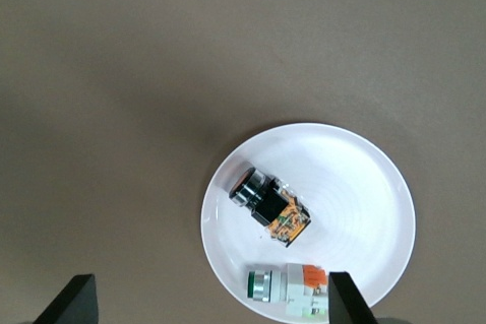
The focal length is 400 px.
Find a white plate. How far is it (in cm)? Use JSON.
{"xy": [354, 193], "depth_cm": 34.4}
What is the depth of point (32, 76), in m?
0.36
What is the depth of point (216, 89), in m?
0.35
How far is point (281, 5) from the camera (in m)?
0.33
